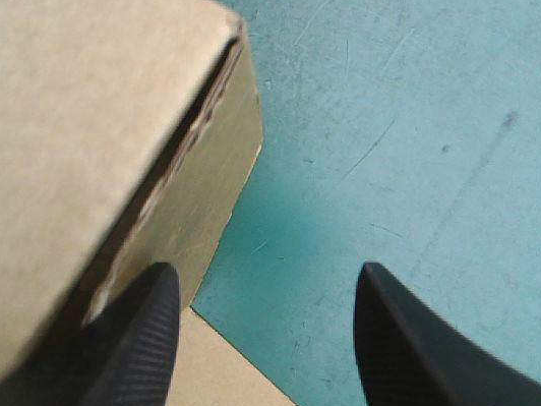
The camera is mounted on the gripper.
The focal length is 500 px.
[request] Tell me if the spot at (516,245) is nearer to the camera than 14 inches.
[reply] yes
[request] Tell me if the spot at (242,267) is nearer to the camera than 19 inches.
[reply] yes
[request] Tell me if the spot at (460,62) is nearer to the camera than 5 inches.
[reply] no
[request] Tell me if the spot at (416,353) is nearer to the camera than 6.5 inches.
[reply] yes
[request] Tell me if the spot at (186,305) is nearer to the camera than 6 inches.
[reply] no
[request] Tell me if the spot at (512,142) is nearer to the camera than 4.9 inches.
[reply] no
